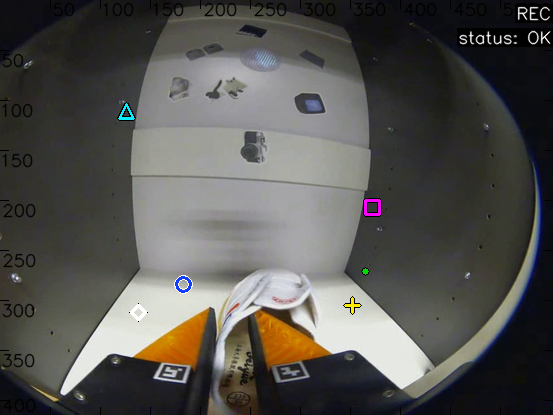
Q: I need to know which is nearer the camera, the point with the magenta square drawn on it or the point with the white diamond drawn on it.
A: point with the white diamond drawn on it
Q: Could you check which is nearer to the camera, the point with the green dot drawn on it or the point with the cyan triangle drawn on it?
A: point with the cyan triangle drawn on it
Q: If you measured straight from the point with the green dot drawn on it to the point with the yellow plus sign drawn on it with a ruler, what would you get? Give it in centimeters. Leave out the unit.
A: 6.5
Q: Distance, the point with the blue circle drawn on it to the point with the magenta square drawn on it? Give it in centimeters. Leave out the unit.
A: 30.1
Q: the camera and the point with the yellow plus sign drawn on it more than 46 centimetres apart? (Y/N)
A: N
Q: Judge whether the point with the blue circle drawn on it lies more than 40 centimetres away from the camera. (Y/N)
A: N
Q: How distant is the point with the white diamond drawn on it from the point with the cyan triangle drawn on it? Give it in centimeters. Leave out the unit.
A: 28.1
